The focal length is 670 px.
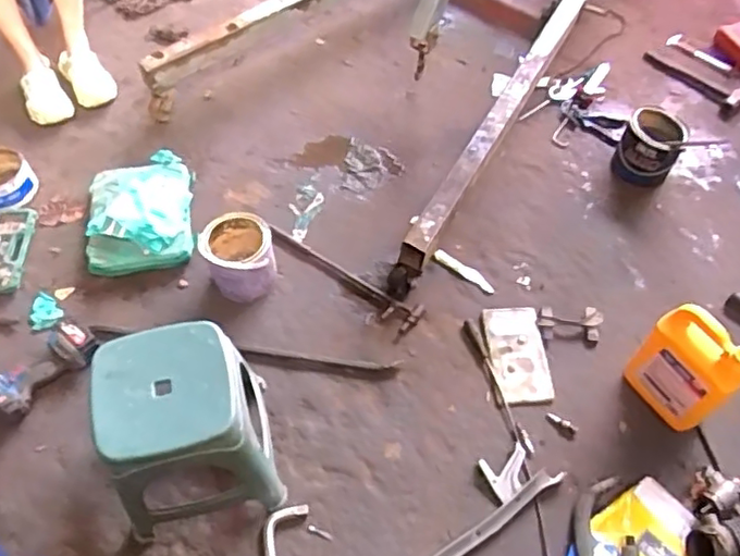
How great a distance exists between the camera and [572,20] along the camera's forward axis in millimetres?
2079

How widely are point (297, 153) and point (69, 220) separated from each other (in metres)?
0.64

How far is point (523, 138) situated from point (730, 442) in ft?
3.14

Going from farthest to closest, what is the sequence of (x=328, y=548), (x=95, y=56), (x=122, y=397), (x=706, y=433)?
(x=95, y=56) > (x=706, y=433) > (x=328, y=548) > (x=122, y=397)

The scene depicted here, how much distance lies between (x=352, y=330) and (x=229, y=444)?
524mm

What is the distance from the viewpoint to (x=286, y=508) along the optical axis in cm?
134.7

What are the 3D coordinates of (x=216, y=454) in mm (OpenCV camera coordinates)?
(-269, 308, 1166)

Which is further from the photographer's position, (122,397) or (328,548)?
(328,548)

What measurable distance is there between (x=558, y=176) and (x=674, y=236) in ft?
1.11

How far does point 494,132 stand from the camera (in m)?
1.72

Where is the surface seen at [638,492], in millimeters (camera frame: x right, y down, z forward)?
(545, 436, 1358)

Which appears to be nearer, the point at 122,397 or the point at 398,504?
the point at 122,397

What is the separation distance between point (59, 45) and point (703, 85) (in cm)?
192.6

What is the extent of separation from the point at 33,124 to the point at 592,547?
6.030ft

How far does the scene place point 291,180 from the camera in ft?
6.21

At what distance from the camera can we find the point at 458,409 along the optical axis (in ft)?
4.88

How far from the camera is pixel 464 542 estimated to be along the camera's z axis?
1325 millimetres

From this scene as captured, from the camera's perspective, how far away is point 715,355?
1.26m

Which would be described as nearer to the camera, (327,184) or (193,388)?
(193,388)

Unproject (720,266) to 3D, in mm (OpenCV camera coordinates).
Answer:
(879, -30, 1681)

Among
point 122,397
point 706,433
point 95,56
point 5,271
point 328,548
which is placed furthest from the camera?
point 95,56

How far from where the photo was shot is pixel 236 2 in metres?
2.33

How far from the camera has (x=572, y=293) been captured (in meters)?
1.63
